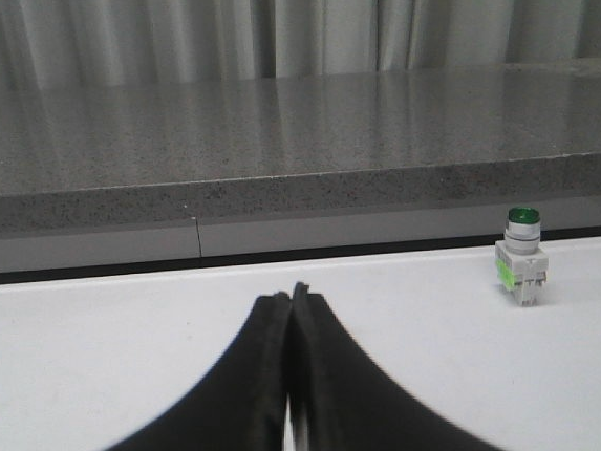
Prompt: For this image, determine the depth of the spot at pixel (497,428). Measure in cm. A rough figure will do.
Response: 34 cm

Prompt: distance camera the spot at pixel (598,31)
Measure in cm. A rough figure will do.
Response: 119 cm

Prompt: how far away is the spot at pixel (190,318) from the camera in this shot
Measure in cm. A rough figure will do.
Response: 46 cm

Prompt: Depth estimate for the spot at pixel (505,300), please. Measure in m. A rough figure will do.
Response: 0.46 m

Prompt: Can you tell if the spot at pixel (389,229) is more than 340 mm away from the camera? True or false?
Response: true

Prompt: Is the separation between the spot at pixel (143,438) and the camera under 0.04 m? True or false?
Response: false

